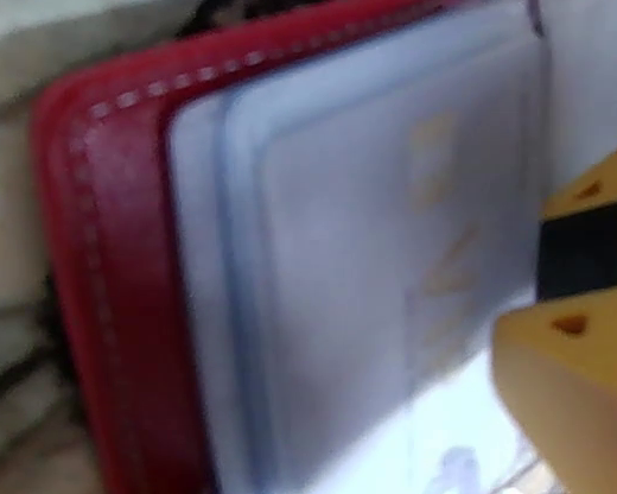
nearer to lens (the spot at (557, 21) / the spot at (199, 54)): the spot at (199, 54)
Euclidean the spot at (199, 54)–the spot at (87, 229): 19 mm
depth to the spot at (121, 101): 67 mm
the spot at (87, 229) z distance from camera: 69 mm
